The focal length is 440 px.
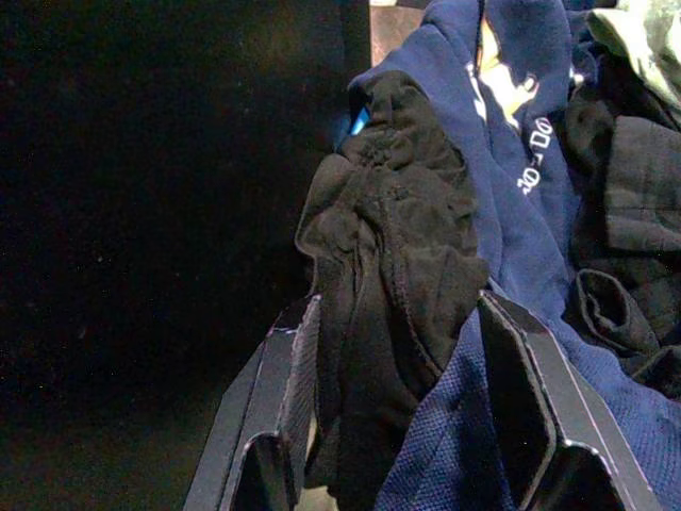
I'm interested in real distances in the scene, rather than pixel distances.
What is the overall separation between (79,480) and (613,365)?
5.90 inches

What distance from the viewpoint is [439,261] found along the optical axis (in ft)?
0.480

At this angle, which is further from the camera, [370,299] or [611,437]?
[370,299]

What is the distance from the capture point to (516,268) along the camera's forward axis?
21.4 cm

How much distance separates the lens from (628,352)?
18.0 centimetres

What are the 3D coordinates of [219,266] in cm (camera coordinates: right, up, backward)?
(-3.9, -0.3, -13.7)

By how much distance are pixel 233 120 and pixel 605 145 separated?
18.9 centimetres

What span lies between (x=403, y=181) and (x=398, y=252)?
0.053 metres

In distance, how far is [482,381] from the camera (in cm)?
11.9

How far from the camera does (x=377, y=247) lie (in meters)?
0.160

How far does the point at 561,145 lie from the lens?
0.809 ft

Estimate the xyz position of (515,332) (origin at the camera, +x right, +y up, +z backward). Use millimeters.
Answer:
(35, -16, -88)

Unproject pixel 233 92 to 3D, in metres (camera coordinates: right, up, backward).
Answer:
(-0.033, 0.049, -0.130)

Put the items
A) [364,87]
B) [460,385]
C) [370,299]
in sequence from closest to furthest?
[460,385] < [370,299] < [364,87]

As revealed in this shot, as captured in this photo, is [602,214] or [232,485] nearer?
[232,485]

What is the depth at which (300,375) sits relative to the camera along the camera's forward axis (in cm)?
8.4

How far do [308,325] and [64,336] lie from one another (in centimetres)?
5.0

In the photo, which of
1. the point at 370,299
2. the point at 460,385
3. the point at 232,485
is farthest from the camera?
the point at 370,299

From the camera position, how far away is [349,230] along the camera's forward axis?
17.7cm

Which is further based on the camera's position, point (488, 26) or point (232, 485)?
point (488, 26)

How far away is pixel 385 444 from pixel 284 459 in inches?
2.75

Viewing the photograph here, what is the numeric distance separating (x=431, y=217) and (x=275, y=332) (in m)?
0.096

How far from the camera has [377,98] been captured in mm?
223
